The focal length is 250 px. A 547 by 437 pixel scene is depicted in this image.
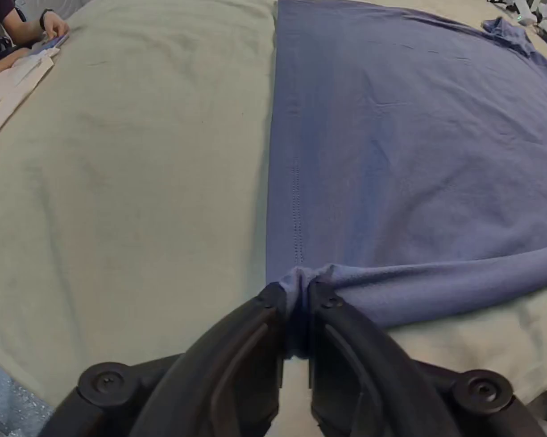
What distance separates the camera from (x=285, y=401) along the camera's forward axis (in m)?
0.120

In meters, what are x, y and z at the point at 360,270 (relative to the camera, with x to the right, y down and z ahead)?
(0.048, 0.031, 0.137)

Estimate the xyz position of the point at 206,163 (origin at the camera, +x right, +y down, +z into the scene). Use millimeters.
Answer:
(-50, -40, 181)

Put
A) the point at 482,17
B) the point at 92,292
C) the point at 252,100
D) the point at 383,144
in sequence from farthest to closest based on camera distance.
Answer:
the point at 482,17, the point at 252,100, the point at 383,144, the point at 92,292

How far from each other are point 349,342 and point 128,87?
0.304 meters

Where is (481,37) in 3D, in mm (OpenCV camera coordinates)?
(389, -328, 274)

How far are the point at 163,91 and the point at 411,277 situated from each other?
267 millimetres

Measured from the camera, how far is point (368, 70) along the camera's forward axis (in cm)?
21.9

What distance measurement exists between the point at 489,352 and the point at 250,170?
214mm

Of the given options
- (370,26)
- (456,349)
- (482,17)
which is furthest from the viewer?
(482,17)

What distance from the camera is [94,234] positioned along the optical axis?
0.527ft

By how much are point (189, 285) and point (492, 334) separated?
202 millimetres

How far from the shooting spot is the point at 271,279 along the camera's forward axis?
145 mm

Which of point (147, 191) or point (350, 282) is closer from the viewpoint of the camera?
point (350, 282)

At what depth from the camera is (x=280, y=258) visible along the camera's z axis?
15.0cm

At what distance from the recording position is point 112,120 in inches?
8.18

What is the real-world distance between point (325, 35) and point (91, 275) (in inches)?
13.59

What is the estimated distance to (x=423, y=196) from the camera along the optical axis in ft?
0.519

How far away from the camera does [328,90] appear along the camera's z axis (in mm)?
206

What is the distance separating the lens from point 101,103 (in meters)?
0.222

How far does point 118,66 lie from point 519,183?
47.5 cm

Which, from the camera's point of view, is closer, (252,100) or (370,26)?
(252,100)
